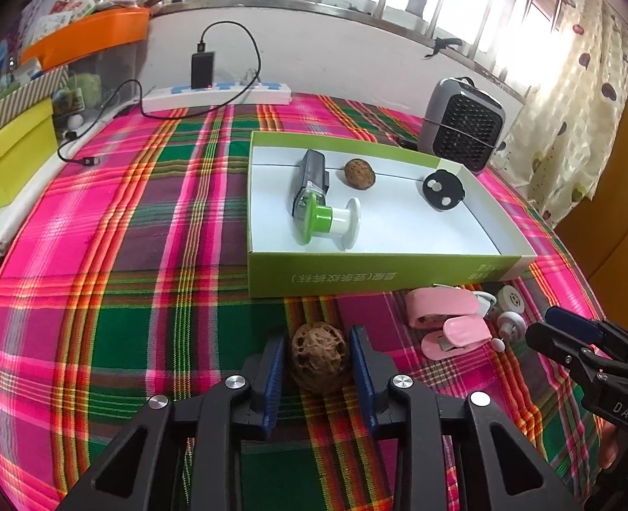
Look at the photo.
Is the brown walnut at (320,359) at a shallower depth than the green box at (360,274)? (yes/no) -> Yes
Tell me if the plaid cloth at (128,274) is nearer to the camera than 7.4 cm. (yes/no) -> No
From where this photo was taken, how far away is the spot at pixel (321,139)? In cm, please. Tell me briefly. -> Approximately 22 cm.
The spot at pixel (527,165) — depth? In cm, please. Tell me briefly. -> About 57 cm from the camera.
